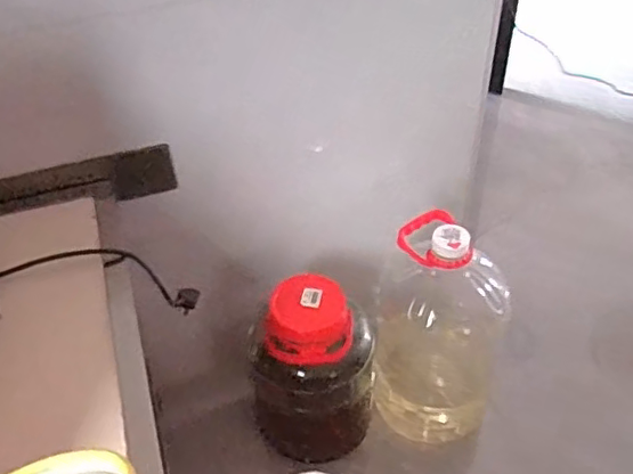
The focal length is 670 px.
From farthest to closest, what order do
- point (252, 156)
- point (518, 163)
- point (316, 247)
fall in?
point (518, 163) → point (316, 247) → point (252, 156)

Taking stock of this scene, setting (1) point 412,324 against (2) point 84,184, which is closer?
(2) point 84,184

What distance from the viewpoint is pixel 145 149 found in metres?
1.022

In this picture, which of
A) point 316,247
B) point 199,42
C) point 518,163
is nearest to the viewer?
point 199,42

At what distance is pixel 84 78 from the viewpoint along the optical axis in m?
0.974

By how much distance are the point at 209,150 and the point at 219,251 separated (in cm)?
19.6

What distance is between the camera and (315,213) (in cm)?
122.6

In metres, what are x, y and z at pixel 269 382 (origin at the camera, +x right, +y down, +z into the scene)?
(-0.086, 0.267, 1.225)

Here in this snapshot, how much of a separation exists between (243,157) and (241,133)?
0.146 feet

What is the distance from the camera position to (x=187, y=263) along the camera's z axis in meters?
1.180

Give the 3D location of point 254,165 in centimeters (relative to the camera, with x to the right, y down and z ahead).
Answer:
(-10.6, -12.3, 114.7)

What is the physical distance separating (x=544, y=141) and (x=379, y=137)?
109.7 cm

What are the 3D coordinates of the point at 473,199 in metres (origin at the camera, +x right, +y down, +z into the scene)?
(0.529, -0.124, 2.241)

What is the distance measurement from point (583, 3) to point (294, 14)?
1.182m

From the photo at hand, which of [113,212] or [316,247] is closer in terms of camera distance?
[113,212]

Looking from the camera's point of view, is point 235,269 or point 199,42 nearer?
point 199,42

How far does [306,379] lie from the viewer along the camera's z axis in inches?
43.82

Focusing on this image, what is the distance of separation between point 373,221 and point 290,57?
0.355m

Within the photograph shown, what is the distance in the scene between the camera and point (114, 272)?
0.870 meters

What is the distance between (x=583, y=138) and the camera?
79.44 inches

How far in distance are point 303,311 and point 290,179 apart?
24.5cm

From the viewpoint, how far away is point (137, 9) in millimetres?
958

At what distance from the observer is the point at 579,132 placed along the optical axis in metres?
2.021
